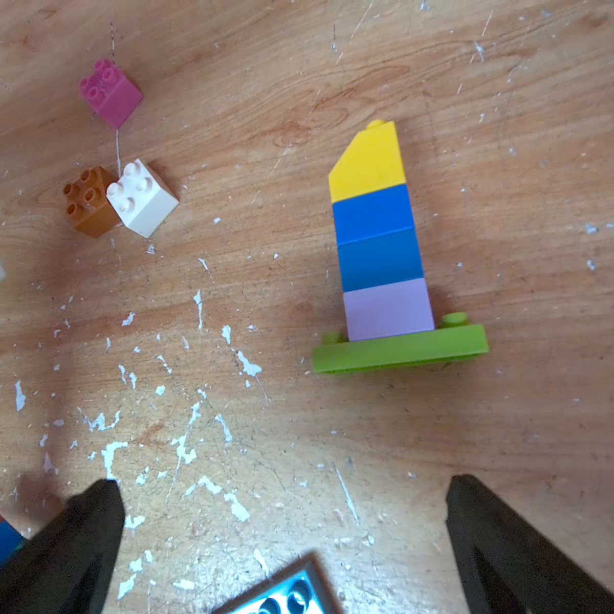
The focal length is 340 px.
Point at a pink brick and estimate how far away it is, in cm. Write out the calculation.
Pixel: (388, 310)
Edge pixels: (346, 316), (429, 303)
Size in the image = √((429 − 346)² + (316 − 303)²) = 84 px
Actual size ≈ 3.2 cm
Depth = focal length × actual size / size in the image = 340 × 3.2 / 84 = 13.0 cm
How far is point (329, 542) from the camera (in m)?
0.154
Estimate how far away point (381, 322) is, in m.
0.135
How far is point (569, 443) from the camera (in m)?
0.132
